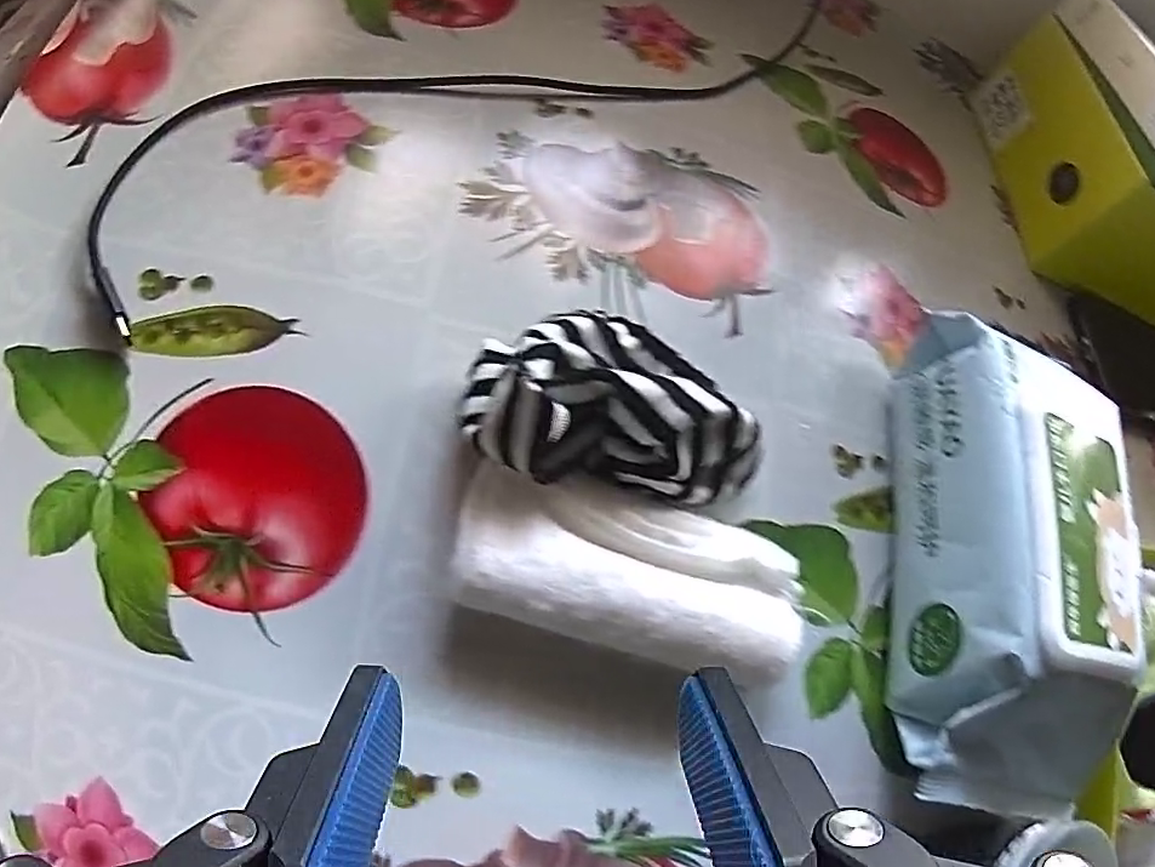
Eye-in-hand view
Toward the black-and-white striped cloth at column 610, row 403, the rolled white towel at column 622, row 576 must move in the image in this vertical direction: up.
The rolled white towel at column 622, row 576 is the target; the vertical direction the lime-green box at column 1131, row 170 needs to travel in the image is down.
Relative to the lime-green box at column 1131, row 170, the black-and-white striped cloth at column 610, row 403 is on the left in the image.
Taking the rolled white towel at column 622, row 576 as reference, the lime-green box at column 1131, row 170 appears on the right side in the photo.
